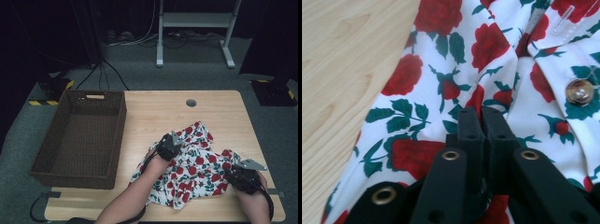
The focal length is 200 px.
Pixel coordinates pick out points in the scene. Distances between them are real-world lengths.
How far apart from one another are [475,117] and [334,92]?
0.113 metres

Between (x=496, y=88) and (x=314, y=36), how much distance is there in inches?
6.87

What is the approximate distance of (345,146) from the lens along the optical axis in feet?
0.413

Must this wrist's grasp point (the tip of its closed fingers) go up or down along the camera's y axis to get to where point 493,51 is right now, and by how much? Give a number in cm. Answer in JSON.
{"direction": "up", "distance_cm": 4.4}

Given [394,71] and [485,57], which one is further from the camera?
[394,71]

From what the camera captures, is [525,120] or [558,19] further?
[558,19]

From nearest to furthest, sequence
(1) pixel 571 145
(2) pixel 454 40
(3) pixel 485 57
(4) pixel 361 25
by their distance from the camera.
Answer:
(1) pixel 571 145
(3) pixel 485 57
(2) pixel 454 40
(4) pixel 361 25

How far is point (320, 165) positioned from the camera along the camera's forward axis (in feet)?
0.399

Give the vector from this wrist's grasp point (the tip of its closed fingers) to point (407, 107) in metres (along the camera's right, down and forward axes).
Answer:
(-0.039, -0.010, 0.007)

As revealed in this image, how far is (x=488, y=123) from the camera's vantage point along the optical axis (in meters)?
0.087

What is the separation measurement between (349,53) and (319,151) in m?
0.083

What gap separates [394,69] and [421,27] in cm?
4.1

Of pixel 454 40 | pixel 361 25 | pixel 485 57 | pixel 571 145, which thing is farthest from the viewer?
pixel 361 25

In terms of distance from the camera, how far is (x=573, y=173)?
90 mm

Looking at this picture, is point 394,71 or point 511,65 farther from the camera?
point 394,71

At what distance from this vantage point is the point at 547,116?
3.97 inches

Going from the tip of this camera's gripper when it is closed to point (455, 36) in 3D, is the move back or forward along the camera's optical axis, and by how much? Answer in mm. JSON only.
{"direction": "forward", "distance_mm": 30}

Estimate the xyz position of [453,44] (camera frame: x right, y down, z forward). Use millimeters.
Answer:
(2, -47, 142)

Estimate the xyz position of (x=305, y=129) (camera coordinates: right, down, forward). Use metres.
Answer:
(-0.096, 0.011, 0.136)

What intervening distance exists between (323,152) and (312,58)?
0.298 feet

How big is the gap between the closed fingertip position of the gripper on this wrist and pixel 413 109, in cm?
3.7

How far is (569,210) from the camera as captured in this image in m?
0.046

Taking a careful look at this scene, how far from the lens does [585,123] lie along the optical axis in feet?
0.312

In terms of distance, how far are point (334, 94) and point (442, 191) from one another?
0.423ft

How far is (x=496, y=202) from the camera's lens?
8.2cm

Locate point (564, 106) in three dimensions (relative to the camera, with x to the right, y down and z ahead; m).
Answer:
(0.057, -0.003, 0.099)

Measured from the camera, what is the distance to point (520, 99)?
109 mm
